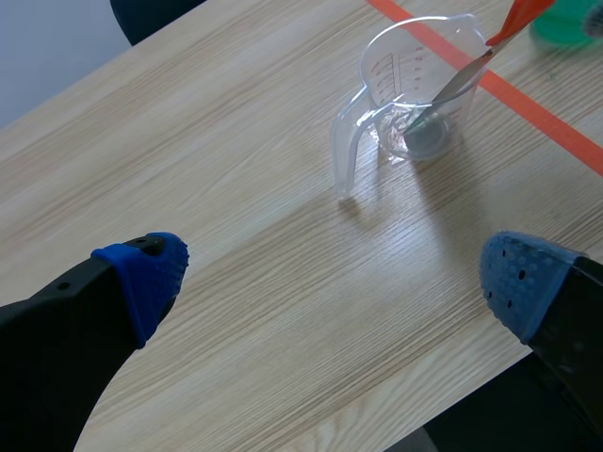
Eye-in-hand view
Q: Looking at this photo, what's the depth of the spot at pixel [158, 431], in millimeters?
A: approximately 286 mm
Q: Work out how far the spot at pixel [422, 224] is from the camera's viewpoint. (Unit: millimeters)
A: approximately 305 mm
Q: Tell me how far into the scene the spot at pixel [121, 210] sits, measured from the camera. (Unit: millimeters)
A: approximately 398 mm
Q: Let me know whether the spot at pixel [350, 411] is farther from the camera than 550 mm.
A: no
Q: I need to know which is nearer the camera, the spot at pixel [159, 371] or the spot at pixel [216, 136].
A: the spot at pixel [159, 371]
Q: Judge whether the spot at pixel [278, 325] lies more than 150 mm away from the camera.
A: yes
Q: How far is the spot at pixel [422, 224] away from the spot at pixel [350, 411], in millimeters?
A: approximately 155 mm
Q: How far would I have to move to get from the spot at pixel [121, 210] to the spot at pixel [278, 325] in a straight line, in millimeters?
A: approximately 225 mm
